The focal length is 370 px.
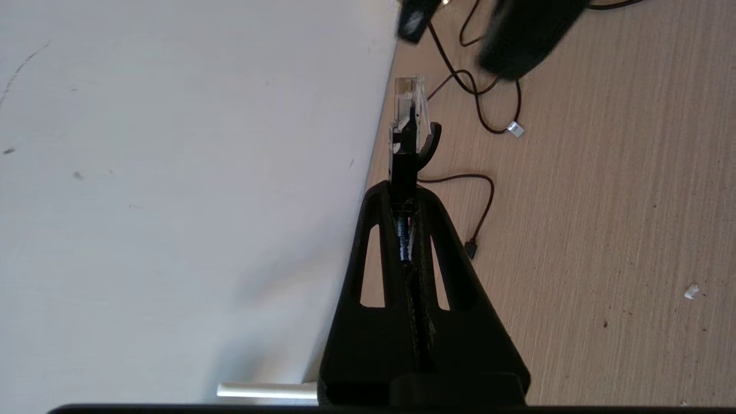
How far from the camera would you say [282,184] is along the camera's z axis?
46.6 cm

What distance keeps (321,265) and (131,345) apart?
0.23m

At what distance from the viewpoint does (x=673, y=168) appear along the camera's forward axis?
1.012 feet

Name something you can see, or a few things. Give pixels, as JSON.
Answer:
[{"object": "ethernet cable", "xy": [407, 114]}]

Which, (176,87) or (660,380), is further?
(176,87)

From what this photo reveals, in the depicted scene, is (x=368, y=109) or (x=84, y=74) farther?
(x=368, y=109)

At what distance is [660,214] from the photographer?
30.7 cm

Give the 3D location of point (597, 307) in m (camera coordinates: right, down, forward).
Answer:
(0.203, 0.085, 0.325)

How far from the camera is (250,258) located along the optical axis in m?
0.45

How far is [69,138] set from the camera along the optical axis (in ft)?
1.07

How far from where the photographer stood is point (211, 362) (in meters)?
0.42

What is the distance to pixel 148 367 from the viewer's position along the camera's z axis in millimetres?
381

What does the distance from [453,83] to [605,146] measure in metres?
0.22

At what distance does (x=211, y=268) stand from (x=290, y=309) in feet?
0.40

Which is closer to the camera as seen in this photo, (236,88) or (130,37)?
(130,37)

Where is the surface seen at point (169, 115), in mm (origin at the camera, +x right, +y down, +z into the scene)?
(-198, -96, 377)

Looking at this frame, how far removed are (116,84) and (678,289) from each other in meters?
0.51

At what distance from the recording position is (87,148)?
1.104 ft
